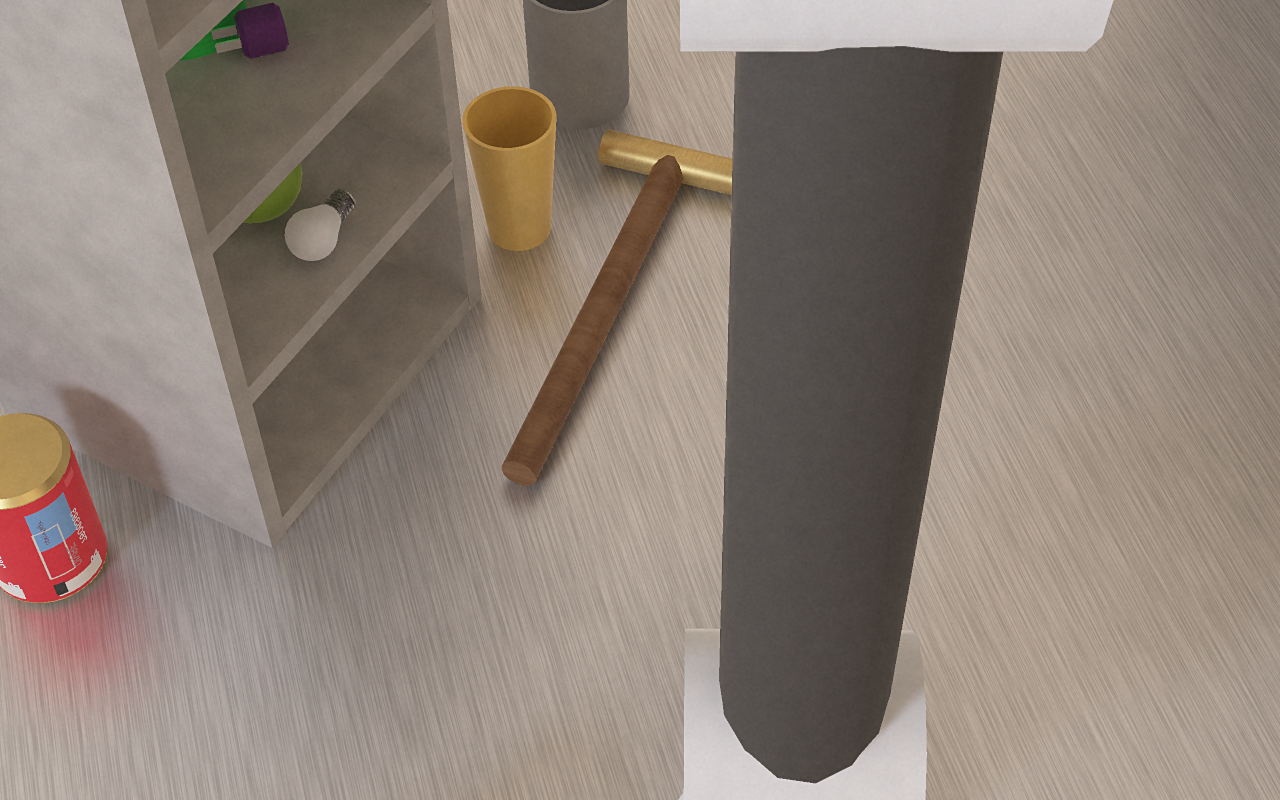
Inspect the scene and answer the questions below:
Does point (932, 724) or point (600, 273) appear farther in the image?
point (600, 273)

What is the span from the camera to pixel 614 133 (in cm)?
152.4

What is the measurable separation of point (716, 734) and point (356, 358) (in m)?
0.514

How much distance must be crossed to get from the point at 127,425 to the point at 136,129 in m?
0.312

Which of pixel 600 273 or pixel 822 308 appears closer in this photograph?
pixel 822 308

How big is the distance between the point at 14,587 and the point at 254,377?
21.9 cm

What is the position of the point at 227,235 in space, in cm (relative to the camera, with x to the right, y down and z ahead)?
(-23.0, -9.2, 113.0)

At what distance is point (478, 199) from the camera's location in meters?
1.519

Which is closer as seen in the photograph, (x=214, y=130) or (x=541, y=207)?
(x=214, y=130)

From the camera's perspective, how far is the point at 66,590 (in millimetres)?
1289

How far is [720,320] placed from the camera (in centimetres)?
143.8

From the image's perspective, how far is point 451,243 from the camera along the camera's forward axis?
55.18 inches

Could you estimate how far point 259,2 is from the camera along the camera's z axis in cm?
123.6

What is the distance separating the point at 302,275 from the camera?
127.2 cm

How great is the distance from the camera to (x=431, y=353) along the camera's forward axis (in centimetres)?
142.1

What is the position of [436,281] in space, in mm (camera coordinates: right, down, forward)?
(-145, -85, 1445)

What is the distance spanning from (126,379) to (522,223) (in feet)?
1.084

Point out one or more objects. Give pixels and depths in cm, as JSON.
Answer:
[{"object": "plug", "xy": [255, 32], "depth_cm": 118.4}, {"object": "bulb", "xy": [318, 227], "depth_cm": 125.7}]
